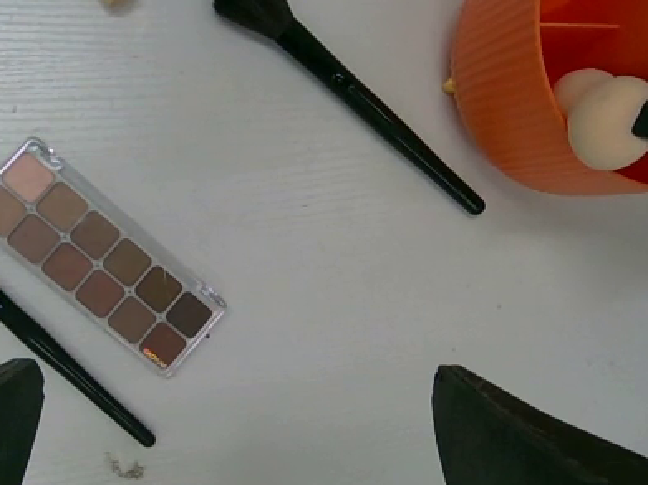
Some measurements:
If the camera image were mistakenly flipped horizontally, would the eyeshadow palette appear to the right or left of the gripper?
right
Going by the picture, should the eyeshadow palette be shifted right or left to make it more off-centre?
left
